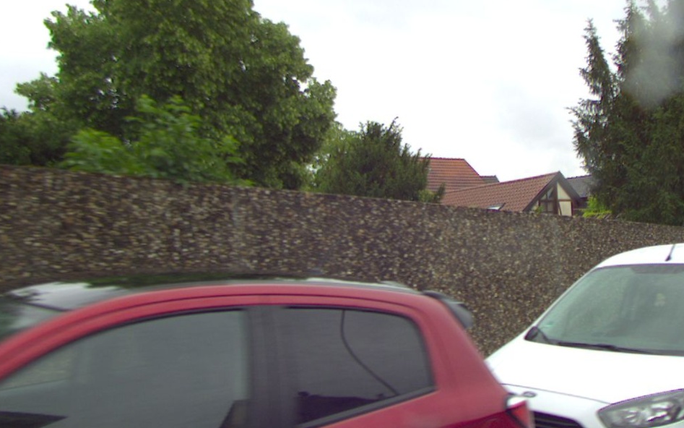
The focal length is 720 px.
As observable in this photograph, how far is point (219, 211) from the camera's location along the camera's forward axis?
659 centimetres

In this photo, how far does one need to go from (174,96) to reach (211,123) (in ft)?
43.6

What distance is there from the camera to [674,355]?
4.01 meters

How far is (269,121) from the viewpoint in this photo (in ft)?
64.9

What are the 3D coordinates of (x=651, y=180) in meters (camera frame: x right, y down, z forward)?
(6.65, -0.69, 15.23)

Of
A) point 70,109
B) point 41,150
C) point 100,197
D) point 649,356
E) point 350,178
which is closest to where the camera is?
point 649,356

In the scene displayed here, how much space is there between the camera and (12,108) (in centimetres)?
1745

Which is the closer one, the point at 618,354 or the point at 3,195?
the point at 618,354

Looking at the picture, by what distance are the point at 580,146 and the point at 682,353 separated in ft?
43.6

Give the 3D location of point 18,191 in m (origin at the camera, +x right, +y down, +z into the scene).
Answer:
(-2.46, -0.16, 5.57)

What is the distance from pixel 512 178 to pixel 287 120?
70.9ft

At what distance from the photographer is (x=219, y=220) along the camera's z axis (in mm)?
6588

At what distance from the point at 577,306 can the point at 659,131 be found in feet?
36.1

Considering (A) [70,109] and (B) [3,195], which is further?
(A) [70,109]

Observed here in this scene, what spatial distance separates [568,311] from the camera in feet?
17.2

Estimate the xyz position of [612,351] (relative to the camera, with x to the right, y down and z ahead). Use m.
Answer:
(1.64, 0.80, 4.25)

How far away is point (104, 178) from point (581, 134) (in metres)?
13.1

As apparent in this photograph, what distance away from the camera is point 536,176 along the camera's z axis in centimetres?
3664

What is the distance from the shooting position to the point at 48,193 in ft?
18.7

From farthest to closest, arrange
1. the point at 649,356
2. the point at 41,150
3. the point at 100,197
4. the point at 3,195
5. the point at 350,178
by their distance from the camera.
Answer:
the point at 350,178 > the point at 41,150 > the point at 100,197 > the point at 3,195 > the point at 649,356

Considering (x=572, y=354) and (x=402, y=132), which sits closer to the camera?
(x=572, y=354)

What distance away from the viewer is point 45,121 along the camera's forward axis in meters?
17.5

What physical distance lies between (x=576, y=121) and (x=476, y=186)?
79.9ft
